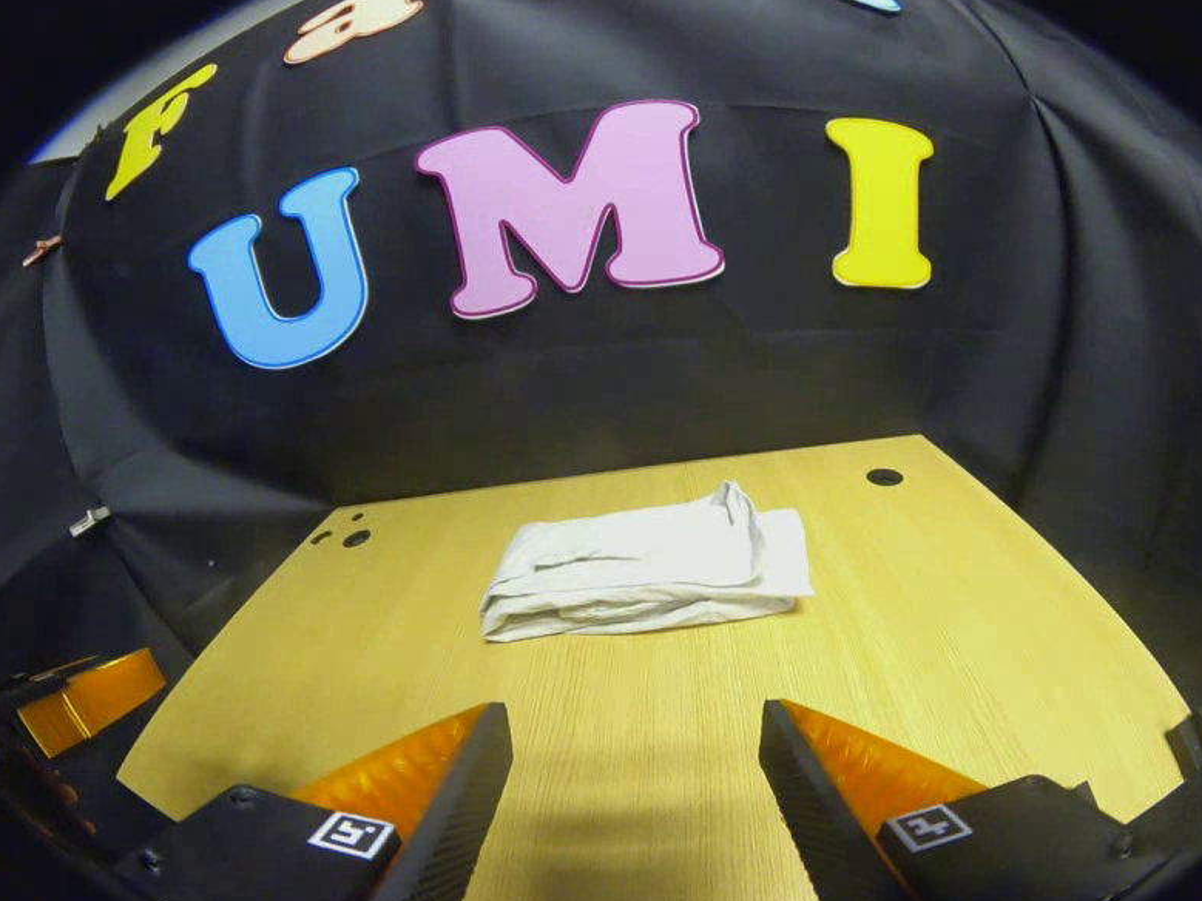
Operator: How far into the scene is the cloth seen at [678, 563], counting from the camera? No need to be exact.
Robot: Approximately 19 inches.
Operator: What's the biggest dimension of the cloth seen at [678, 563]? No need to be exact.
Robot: Maybe 14 inches.
